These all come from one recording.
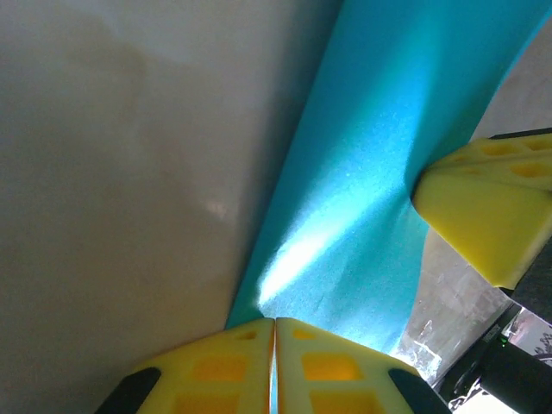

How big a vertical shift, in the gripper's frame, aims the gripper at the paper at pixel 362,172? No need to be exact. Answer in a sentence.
The up/down move of the end effector in its own frame that lines it up with the paper at pixel 362,172 is 0.04 metres up.

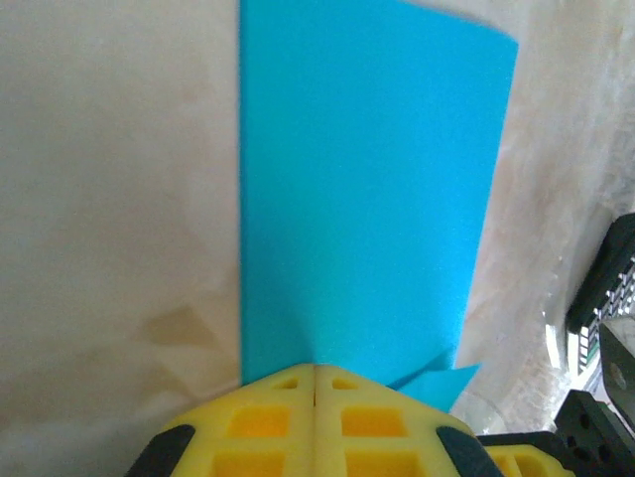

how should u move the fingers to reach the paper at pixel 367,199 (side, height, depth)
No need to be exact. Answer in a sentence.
Your fingertips get to the paper at pixel 367,199 if you move the hand 0.01 metres to the right, 0.04 metres up and 0.02 metres forward.

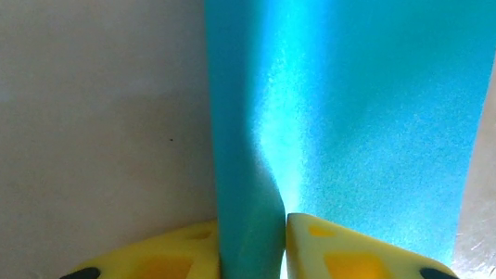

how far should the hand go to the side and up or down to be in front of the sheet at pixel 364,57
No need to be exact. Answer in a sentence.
To aim the arm at the sheet at pixel 364,57, jog it 0.03 metres to the right and 0.04 metres up.

